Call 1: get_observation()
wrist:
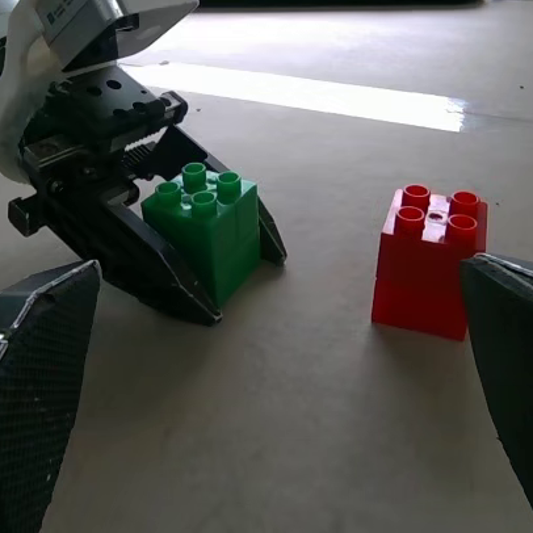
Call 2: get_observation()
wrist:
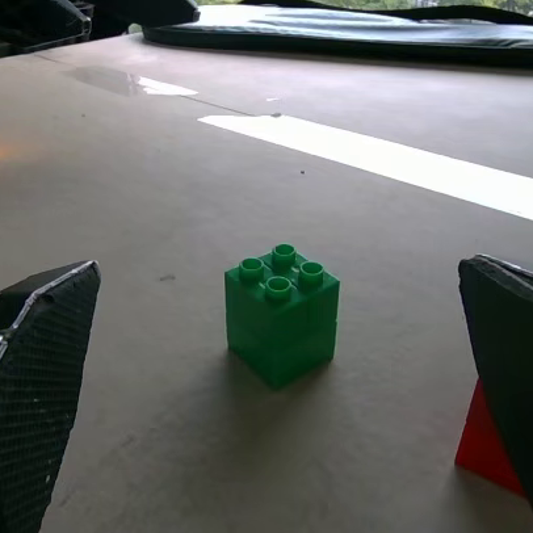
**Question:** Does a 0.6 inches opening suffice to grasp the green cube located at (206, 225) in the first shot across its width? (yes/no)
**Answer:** No

